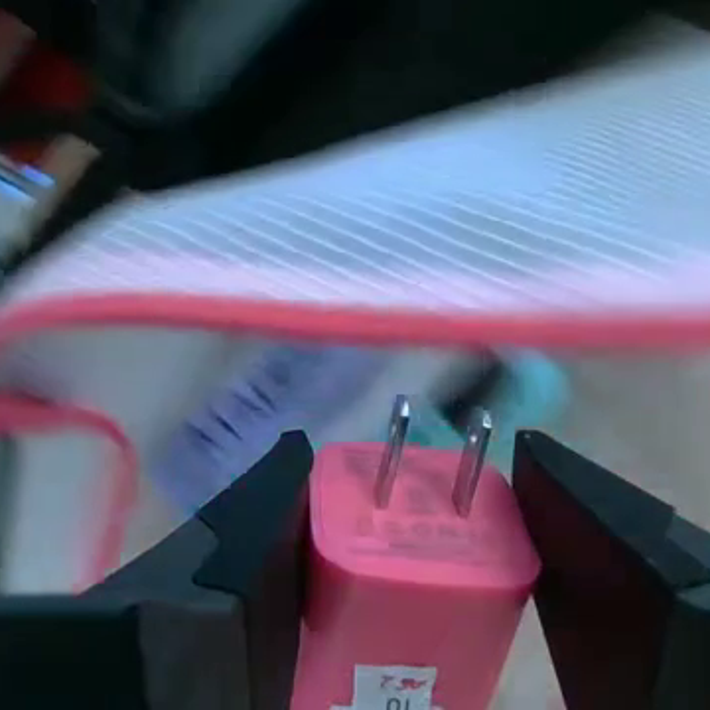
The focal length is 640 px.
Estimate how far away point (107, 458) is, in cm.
38.8
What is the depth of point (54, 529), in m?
0.395
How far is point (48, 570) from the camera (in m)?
0.382
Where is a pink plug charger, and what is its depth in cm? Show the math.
Position in the image: (425, 565)
Edges: (312, 550), (538, 568)
Span in pixels = sqrt((538 - 312)**2 + (568 - 550)**2) = 227 px
True span ~ 2.9 cm
Distance from the camera = focal length * true span / span in pixels = 640 * 2.9 / 227 = 8.2 cm
